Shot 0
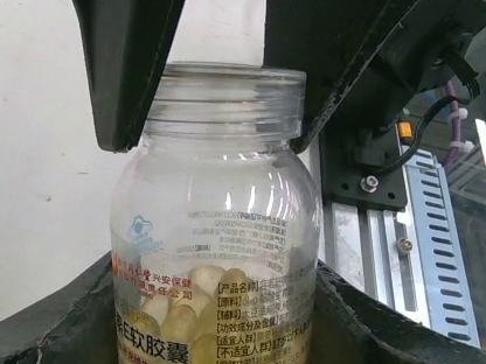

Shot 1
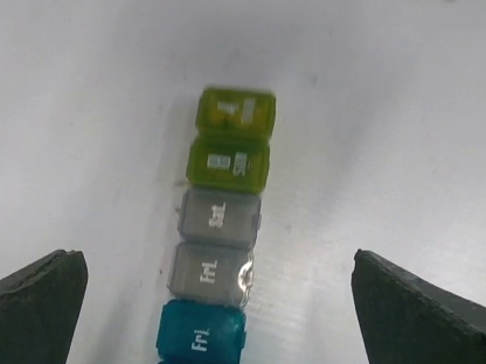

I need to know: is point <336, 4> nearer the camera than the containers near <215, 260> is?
no
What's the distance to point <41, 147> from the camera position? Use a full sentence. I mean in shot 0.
The camera is separated from point <41, 147> by 31.2 cm.
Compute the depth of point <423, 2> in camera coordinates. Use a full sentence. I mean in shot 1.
The depth of point <423, 2> is 30.1 cm.
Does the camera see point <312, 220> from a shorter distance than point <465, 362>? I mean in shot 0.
no
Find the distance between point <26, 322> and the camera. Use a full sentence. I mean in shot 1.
Point <26, 322> appears at a camera distance of 10.2 cm.
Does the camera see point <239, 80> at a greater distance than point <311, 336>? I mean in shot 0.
no
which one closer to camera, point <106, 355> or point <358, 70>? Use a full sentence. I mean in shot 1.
Out of point <106, 355> and point <358, 70>, closest to the camera is point <106, 355>.
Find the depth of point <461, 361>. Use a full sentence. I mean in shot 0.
The depth of point <461, 361> is 6.4 cm.
